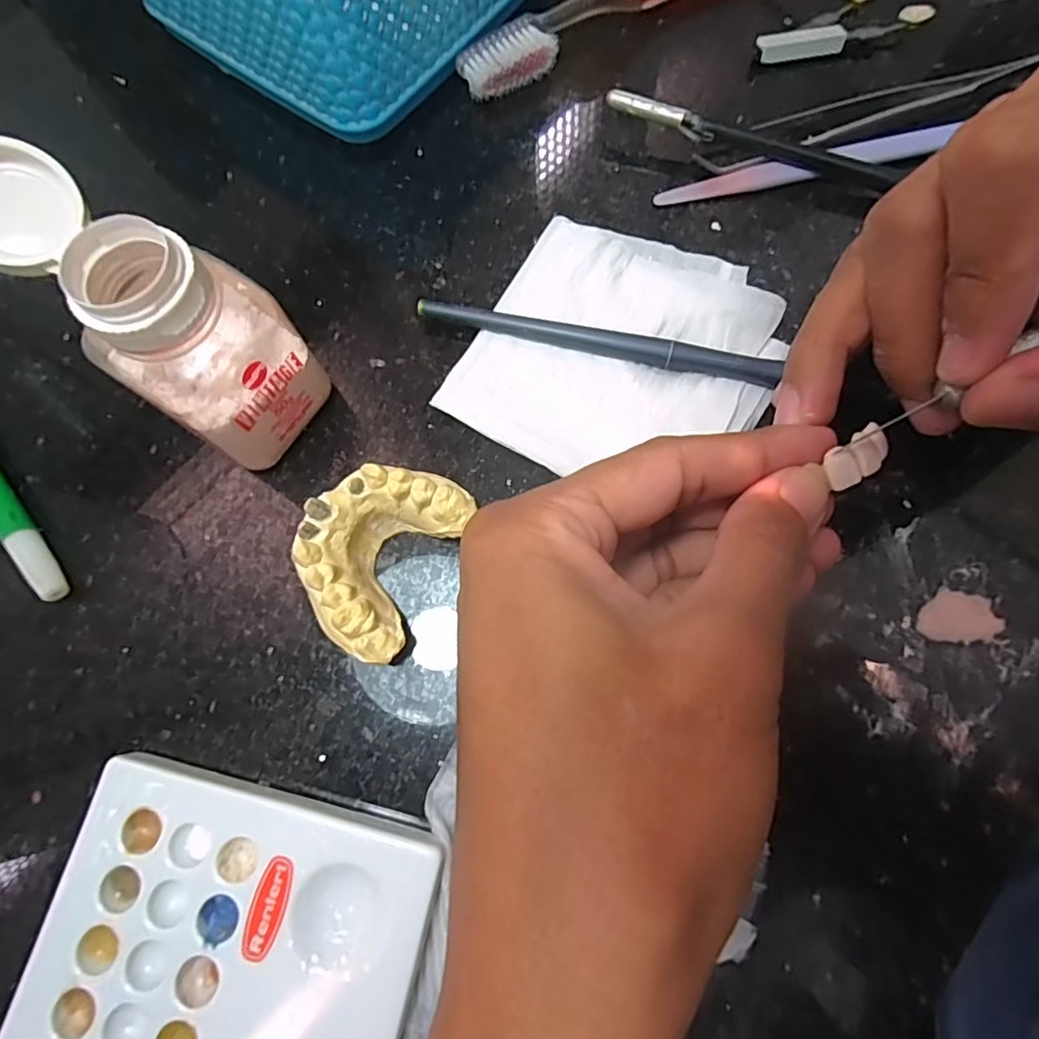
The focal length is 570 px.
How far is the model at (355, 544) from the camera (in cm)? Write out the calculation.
Edges: (437, 474), (343, 651)
Real size ≈ 5.8 cm
Size in the image = √((437 − 343)² + (651 − 474)²) = 200 px
Distance from the camera = focal length × real size ÷ size in the image = 570 × 5.8 ÷ 200 = 16.5 cm
